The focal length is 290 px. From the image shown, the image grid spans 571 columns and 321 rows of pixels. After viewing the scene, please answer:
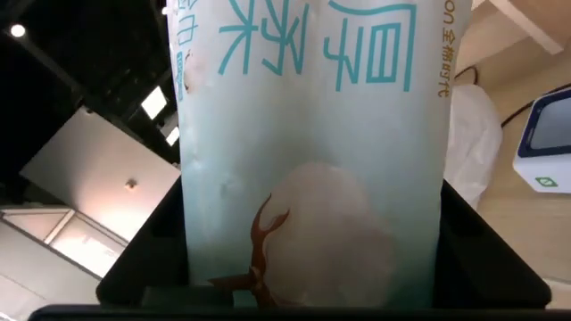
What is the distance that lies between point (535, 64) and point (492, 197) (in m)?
0.291

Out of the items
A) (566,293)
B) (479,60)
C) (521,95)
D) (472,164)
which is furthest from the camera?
(479,60)

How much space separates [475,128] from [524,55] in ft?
0.970

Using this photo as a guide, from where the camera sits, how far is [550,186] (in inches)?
13.08

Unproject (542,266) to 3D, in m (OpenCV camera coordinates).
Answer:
(0.282, 0.117, 0.312)

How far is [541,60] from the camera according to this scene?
1.693 ft

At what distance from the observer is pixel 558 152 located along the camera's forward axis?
1.020ft

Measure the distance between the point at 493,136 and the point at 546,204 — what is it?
108 millimetres

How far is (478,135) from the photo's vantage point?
0.410 m

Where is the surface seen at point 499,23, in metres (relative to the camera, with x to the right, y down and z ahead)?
(0.436, -0.275, 0.579)

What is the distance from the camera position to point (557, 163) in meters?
0.306

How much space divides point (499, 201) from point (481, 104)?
0.149 m

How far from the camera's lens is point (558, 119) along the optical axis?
1.083 feet

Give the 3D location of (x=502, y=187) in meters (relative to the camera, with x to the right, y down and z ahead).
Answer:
(0.318, 0.041, 0.416)

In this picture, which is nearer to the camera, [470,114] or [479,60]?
[470,114]

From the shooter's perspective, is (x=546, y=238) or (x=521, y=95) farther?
(x=521, y=95)

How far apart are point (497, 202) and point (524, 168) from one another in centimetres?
8.7

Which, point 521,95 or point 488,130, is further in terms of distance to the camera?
point 521,95

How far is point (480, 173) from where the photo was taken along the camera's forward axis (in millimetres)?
405

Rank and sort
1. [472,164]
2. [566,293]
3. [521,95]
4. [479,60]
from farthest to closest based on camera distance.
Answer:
[479,60] → [521,95] → [472,164] → [566,293]

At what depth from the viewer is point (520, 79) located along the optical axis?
0.532 m

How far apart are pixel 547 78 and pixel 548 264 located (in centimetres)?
33.5

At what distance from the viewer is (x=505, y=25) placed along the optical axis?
1.894 ft
